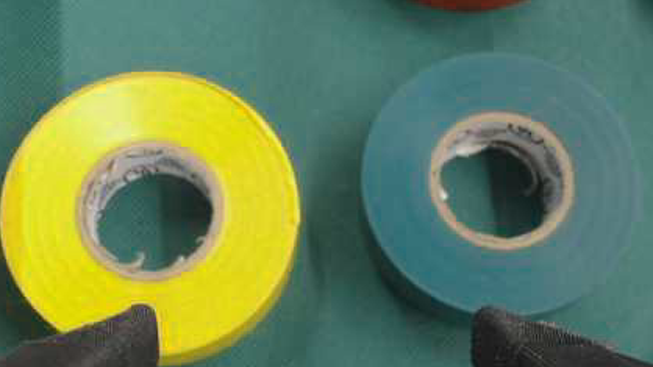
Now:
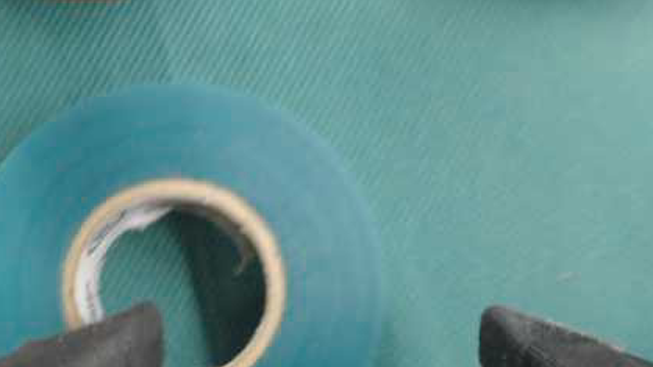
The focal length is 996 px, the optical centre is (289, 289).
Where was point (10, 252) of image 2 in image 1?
[398, 139]
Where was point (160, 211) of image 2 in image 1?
[483, 142]
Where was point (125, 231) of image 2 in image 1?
[455, 154]
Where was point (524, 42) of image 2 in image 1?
out of view
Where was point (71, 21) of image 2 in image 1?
[436, 19]
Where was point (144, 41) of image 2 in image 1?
[482, 39]
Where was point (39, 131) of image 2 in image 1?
[427, 70]
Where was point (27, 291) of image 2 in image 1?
[406, 165]
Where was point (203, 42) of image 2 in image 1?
[520, 46]
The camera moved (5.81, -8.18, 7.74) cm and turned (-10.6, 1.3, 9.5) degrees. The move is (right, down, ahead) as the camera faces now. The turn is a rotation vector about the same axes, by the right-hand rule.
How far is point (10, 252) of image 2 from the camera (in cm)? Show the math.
Same point in image 1: (398, 139)
Lens distortion: small
With the camera's turn undone = (398, 139) rotated by (10.6, -1.3, -9.5) degrees = (337, -71)
Shift in x = 337 - 10 = 327 px
Pixels from centre = 337 - 289 = 48 px
Depth = (focal length * move right - pixels from centre * move ahead) / shift = (996 * 5.81 - 48 * 7.74) / 327 = (5786.76 - 371.52) / 327 = 5415.24 / 327 = 16.6 cm
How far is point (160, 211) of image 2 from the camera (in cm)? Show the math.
Same point in image 1: (483, 142)
Lens distortion: small
With the camera's turn undone = (483, 142) rotated by (10.6, -1.3, -9.5) degrees = (425, -82)
Shift in y = -82 - 211 = -293 px
Pixels from centre = -82 - 289 = -371 px
Depth = (focal length * move down - pixels from centre * move ahead) / shift = (996 * (-8.18) - (-371) * 7.74) / (-293) = (-8147.28 - (-2871.54)) / (-293) = -5275.74 / (-293) = 18.0 cm
